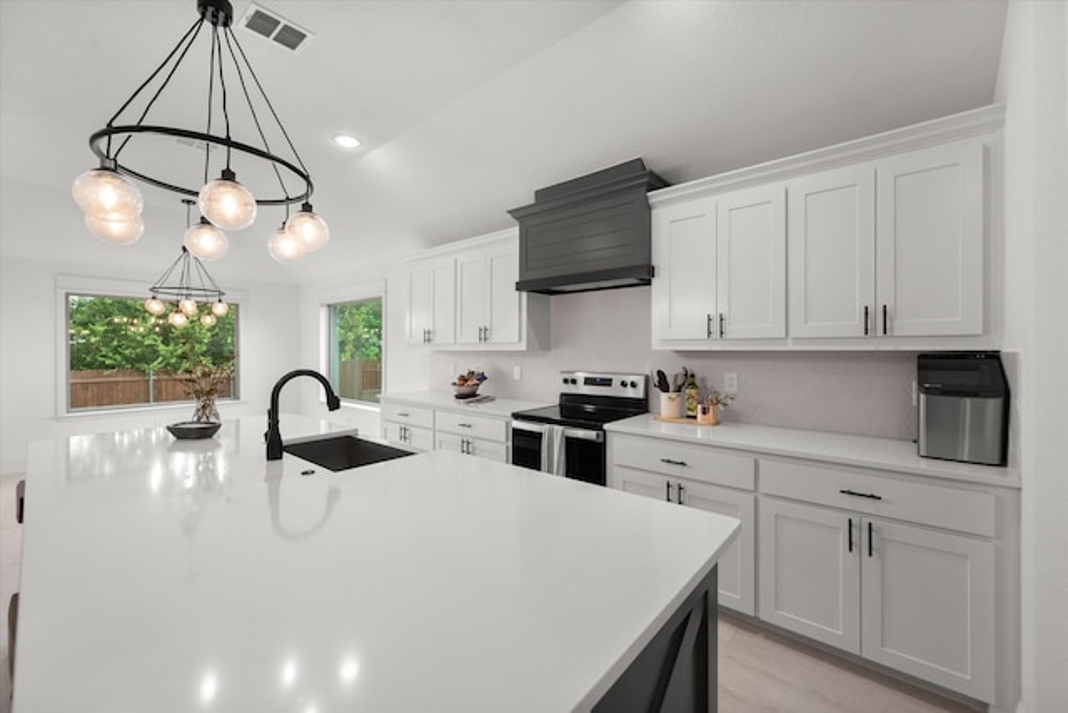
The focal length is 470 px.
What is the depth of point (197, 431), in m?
2.334
